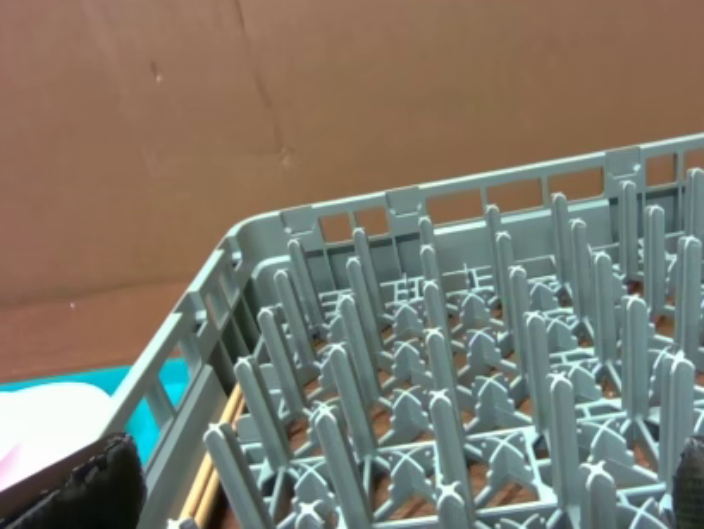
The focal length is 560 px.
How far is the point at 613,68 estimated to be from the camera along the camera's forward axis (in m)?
0.528

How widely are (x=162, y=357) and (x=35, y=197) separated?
43.2 cm

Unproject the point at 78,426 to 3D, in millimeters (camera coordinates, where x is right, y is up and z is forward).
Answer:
(-197, -117, 425)

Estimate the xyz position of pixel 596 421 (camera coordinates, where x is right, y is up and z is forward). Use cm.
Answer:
(13.8, -8.8, 30.2)

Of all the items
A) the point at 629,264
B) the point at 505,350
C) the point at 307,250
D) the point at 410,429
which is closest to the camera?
the point at 410,429

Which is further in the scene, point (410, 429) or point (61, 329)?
point (61, 329)

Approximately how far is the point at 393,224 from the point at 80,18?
14.54 inches

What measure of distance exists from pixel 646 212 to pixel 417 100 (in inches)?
10.39

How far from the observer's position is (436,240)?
0.480 m

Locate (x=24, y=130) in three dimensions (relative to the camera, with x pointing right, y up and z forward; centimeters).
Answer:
(-34.4, 14.3, 62.2)

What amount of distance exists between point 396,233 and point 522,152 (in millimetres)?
189

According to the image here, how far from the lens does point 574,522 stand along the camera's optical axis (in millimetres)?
252

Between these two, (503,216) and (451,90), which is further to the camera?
(451,90)

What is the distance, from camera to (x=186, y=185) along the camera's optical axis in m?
0.632

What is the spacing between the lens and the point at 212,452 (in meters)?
0.262

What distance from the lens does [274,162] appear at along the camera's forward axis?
610 millimetres

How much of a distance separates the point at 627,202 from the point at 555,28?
0.654ft

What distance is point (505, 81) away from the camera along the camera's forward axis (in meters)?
0.545

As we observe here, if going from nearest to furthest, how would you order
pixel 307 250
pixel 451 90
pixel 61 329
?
1. pixel 307 250
2. pixel 451 90
3. pixel 61 329

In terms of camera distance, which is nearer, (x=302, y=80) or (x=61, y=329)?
(x=302, y=80)

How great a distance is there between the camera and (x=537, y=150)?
573 mm

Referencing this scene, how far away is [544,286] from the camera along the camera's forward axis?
0.428 m

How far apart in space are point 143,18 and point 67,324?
13.29 inches
